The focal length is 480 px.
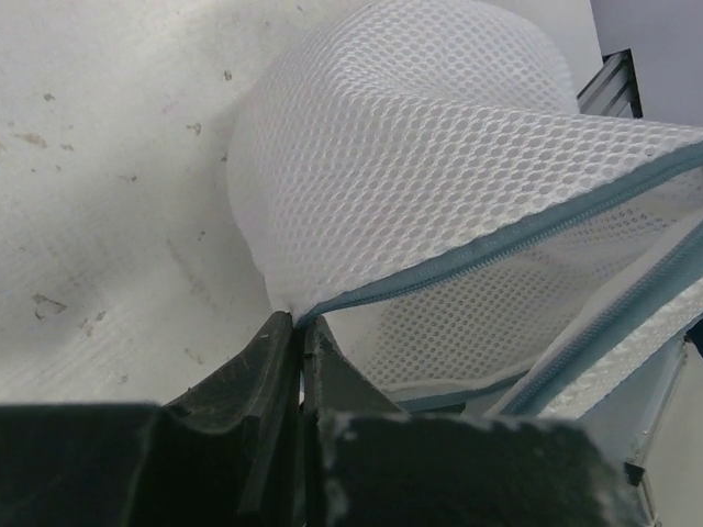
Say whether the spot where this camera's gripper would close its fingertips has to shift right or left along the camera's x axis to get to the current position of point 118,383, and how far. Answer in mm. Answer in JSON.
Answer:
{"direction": "left", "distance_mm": 102}

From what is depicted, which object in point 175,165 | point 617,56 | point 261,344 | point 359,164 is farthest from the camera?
point 617,56

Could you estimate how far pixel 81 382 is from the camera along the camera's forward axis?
0.22 m

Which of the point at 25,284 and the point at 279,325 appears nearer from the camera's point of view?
the point at 279,325

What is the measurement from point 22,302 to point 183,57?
0.480 ft

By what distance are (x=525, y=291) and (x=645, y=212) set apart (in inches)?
1.71

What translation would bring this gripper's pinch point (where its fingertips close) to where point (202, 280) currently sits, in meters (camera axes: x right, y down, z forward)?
(-0.067, -0.009, 0.111)

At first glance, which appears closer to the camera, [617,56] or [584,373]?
[584,373]

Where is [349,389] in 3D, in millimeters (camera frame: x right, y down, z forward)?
(0, 23, 86)

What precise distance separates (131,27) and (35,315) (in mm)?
146

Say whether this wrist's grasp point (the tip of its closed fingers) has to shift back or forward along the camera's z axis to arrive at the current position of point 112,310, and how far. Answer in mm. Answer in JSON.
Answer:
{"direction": "forward", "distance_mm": 79}

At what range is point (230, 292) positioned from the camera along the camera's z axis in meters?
0.27

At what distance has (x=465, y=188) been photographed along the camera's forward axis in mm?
128

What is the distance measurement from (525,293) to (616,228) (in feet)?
0.12

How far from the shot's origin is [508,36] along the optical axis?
18.8 cm

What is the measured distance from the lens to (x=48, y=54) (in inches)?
8.01

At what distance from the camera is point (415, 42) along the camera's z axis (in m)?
0.17

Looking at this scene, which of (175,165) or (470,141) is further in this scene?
(175,165)

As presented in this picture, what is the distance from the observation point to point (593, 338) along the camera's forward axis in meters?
0.11

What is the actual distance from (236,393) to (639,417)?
84.9cm

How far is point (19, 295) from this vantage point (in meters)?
0.20

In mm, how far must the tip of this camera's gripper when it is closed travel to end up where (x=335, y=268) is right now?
26

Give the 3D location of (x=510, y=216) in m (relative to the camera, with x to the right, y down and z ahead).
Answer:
(0.040, -0.012, 0.123)

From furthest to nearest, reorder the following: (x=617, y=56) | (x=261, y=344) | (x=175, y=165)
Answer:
(x=617, y=56), (x=175, y=165), (x=261, y=344)

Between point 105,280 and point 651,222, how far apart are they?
225 millimetres

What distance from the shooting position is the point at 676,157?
118 mm

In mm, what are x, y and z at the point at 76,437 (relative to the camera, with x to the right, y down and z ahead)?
(-19, 12, 31)
